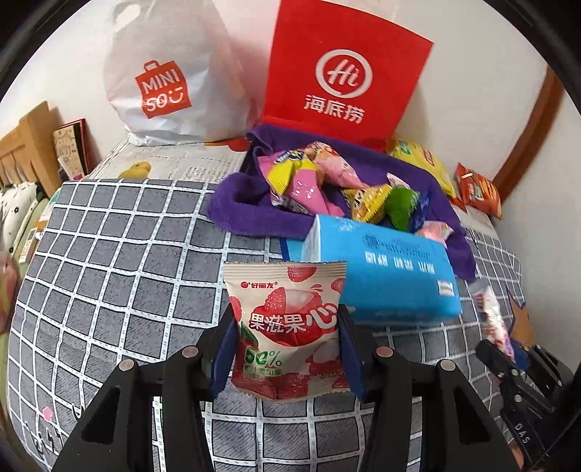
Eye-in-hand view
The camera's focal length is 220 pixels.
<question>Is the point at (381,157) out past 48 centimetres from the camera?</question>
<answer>no</answer>
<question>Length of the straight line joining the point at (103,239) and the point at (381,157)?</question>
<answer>roughly 44.1 centimetres</answer>
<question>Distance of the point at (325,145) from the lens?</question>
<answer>roughly 26.0 centimetres</answer>
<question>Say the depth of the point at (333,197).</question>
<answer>roughly 28.5 centimetres</answer>
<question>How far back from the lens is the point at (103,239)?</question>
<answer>roughly 19.9 centimetres</answer>
